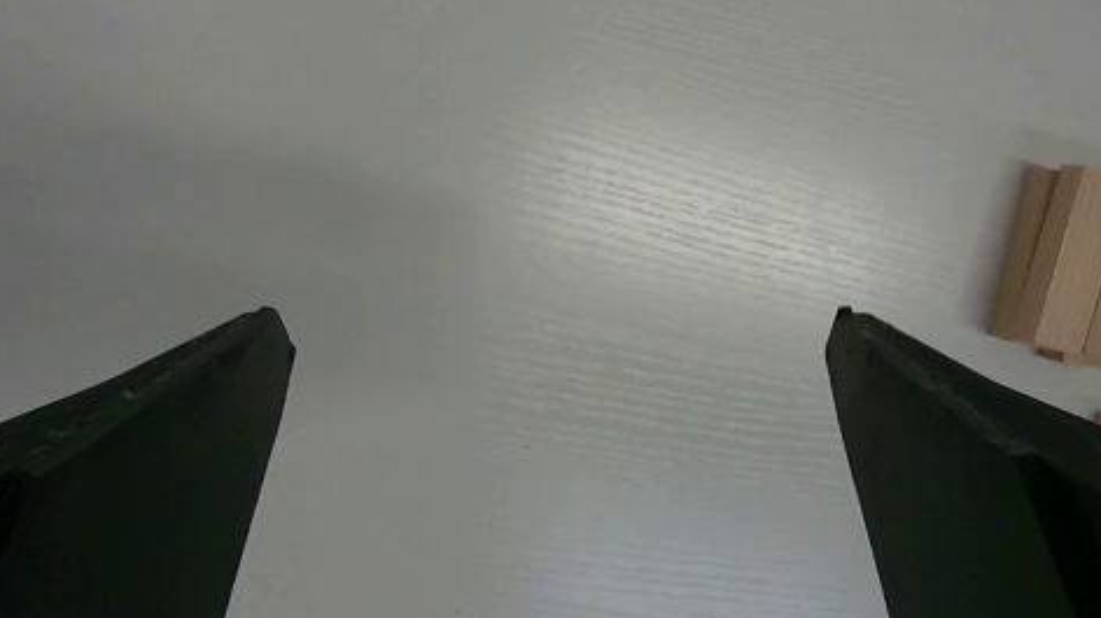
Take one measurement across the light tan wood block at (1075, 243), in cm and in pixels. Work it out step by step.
True size ≈ 7.6 cm
Opposite edges: (1046, 349), (1096, 169)
Size in pixels = √((1096 - 1046)² + (349 - 169)²) = 187 px
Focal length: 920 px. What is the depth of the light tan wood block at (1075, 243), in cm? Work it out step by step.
Depth = focal length × true size / size in pixels = 920 × 7.6 / 187 = 37.4 cm
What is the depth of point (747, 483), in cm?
37.1
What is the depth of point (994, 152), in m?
0.386
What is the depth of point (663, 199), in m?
0.354
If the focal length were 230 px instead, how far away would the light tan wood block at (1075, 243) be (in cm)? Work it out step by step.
Depth = focal length × true size / size in pixels = 230 × 7.6 / 187 = 9.3 cm
